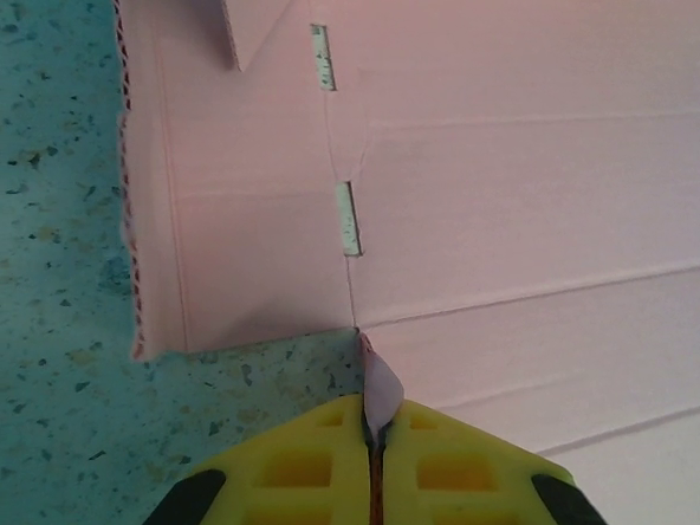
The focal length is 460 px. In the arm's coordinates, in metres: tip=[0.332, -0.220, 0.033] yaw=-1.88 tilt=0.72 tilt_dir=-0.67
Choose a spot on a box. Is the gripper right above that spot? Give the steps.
Box: pixel (525, 142)
Spot straight below the gripper: (352, 409)
Gap right in the picture ≈ 0.052 m
Gap up in the picture ≈ 0.077 m
Picture right, in the arm's axes = (cos(yaw), sin(yaw)) = (cos(-1.88), sin(-1.88)) = (-0.304, -0.953)
Picture up, in the arm's axes = (-sin(yaw), cos(yaw)) = (0.953, -0.304)
Move = gap right × picture right + gap up × picture up = 0.052 × (-0.304, -0.953) + 0.077 × (0.953, -0.304) = (0.058, -0.073) m
Goal = tip + move = (0.332, -0.220) + (0.058, -0.073) = (0.390, -0.293) m
Length of the move = √(0.058² + (-0.073)²) = 0.093 m
Lined up (within 0.02 m)? 0.093 ≥ 0.02, so no
